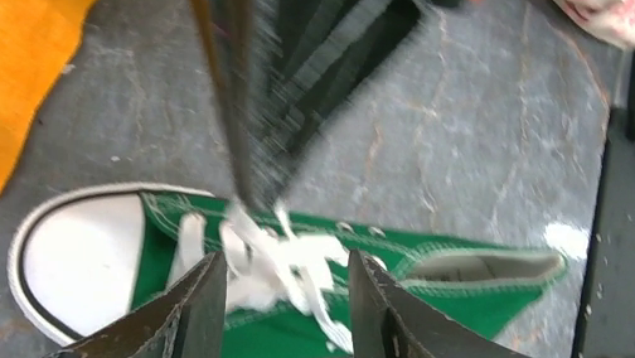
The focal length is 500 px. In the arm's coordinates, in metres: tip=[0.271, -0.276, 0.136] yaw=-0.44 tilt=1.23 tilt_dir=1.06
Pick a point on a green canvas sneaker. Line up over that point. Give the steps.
Green canvas sneaker: pixel (96, 254)
Where the gripper would land: (254, 298)
Error right in the picture ~ -0.070 m
Error up in the picture ~ 0.019 m
Picture right, in the arm's axes = (cos(yaw), sin(yaw)) = (cos(-0.44), sin(-0.44)) = (0.905, -0.426)
Picture up, in the arm's axes = (-sin(yaw), cos(yaw)) = (0.426, 0.905)
Move = error right * picture right + error up * picture up = -0.070 * (0.905, -0.426) + 0.019 * (0.426, 0.905) = (-0.055, 0.047) m
Goal = tip + move = (0.271, -0.276) + (-0.055, 0.047) = (0.216, -0.229) m
Length of the move = sqrt((-0.055)**2 + 0.047**2) = 0.072 m
Already lined up (within 0.02 m)? 0.072 >= 0.02, so no
